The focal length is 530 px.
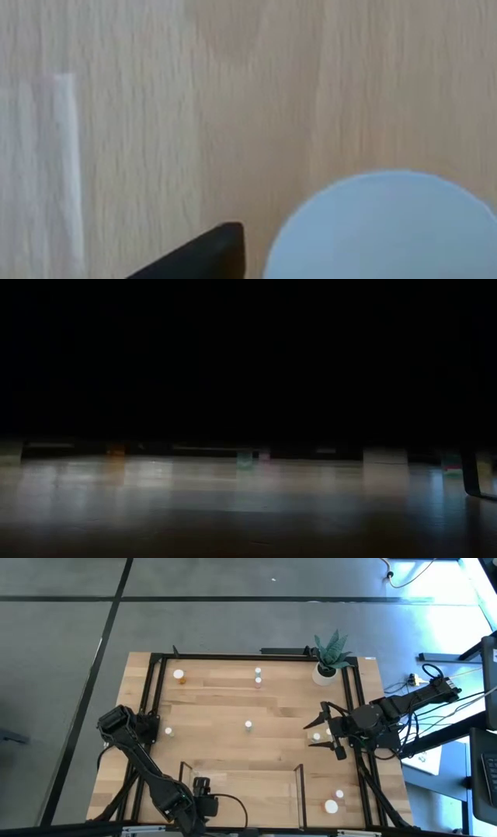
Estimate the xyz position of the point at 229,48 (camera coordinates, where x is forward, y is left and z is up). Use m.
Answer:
(0.161, 0.005, 0.027)

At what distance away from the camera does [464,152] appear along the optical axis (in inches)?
5.88

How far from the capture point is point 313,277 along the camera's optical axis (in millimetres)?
87

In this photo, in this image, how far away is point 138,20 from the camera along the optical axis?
0.542 feet

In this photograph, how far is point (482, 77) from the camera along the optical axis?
150mm

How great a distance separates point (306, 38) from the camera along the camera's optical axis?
0.519ft

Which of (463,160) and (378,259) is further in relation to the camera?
(463,160)

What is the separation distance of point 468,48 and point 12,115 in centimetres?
13.6

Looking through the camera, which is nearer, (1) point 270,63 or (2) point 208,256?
(2) point 208,256

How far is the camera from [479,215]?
0.084 meters

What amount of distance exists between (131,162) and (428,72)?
0.301 ft

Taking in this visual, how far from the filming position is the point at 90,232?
16.3 centimetres

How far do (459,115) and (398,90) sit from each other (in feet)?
0.066

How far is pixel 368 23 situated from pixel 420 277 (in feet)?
0.304

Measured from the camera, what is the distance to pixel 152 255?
0.525 ft

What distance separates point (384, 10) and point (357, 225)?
90 millimetres

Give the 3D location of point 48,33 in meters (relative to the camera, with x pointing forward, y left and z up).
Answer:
(0.168, 0.058, 0.031)

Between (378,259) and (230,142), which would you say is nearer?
(378,259)

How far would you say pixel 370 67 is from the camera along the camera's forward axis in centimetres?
15.5

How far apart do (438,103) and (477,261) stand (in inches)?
3.05

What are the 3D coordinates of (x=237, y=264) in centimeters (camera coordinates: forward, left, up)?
(10.3, 0.2, -2.4)
